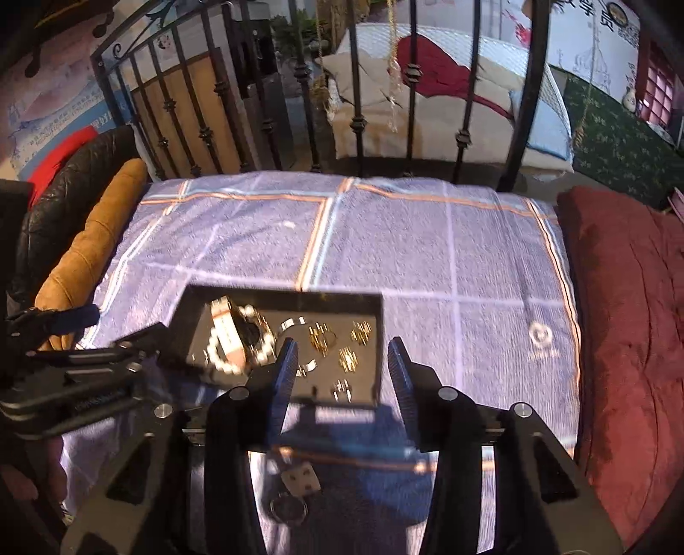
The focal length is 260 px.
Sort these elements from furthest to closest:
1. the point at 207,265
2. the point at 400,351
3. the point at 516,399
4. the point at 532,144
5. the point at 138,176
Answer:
the point at 532,144
the point at 138,176
the point at 207,265
the point at 516,399
the point at 400,351

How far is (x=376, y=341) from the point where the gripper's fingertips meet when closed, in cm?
11.0

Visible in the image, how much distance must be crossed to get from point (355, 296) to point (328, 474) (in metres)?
0.153

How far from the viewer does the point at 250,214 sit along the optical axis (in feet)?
1.132

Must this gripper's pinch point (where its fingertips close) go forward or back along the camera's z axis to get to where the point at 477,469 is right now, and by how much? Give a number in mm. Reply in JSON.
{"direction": "back", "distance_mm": 85}

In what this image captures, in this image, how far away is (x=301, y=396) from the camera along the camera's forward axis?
209 millimetres

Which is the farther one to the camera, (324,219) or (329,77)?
(329,77)

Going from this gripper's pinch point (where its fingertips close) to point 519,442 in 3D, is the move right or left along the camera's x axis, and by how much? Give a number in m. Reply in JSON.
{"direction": "right", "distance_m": 0.049}

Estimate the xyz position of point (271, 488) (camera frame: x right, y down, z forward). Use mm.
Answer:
(-55, 171, 154)

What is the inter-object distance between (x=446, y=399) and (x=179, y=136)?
91.4 cm

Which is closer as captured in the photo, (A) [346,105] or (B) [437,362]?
(B) [437,362]

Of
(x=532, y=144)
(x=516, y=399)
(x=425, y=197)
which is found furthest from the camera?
(x=532, y=144)

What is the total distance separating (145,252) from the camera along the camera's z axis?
0.325 meters

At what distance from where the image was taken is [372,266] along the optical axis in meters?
0.285

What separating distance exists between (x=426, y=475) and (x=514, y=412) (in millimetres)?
146

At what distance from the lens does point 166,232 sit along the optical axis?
13.74 inches

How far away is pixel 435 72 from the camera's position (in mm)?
955

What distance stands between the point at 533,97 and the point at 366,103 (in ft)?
2.870

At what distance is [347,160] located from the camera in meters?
1.009

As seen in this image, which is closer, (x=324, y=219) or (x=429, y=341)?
(x=429, y=341)

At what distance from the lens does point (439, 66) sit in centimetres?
94.5

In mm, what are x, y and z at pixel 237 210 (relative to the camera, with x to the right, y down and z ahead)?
(-153, -98, 363)

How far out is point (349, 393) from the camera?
0.680ft

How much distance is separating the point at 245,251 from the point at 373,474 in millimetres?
275

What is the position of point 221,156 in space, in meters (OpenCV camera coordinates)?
(-0.361, -0.360, 0.678)

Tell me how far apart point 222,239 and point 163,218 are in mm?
164

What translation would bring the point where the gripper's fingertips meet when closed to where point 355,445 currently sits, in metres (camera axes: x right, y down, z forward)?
(0.010, 0.098, 0.048)
